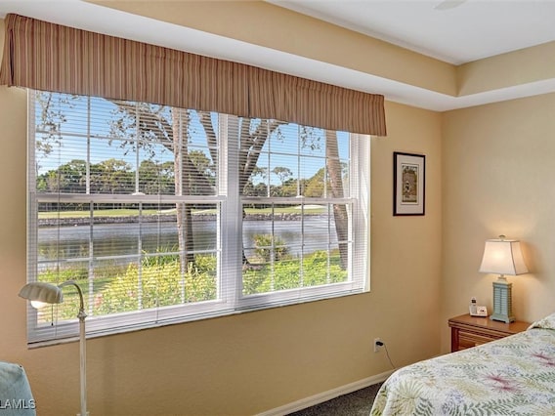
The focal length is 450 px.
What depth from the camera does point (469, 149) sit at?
3933 millimetres

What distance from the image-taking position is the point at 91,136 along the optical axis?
239 centimetres

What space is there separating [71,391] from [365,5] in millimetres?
2572

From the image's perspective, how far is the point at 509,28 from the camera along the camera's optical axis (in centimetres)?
282

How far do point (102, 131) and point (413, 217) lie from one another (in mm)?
2652

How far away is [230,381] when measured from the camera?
2813mm

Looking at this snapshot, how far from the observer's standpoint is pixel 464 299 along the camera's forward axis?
397 centimetres

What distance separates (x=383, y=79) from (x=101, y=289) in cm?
223

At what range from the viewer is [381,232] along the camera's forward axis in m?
3.69

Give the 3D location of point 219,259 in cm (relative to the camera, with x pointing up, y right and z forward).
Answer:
(-32, -37, 285)

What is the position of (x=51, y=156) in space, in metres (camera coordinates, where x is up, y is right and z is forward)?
(0.26, -1.14, 2.28)

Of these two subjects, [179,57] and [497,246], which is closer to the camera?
[179,57]

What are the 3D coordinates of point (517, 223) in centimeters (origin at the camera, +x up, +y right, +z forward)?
(-12, 194, 363)

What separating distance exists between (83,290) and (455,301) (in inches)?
123

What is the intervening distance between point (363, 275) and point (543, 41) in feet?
6.86

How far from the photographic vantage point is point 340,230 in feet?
11.5

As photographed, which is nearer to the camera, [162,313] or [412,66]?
[162,313]

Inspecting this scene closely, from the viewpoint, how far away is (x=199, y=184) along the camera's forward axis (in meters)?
2.77

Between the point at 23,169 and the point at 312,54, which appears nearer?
the point at 23,169

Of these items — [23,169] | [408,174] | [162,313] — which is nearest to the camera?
[23,169]

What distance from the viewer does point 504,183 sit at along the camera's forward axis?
12.1 ft

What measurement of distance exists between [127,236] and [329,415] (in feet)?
5.96

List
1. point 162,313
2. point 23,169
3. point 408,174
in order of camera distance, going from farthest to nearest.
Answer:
1. point 408,174
2. point 162,313
3. point 23,169
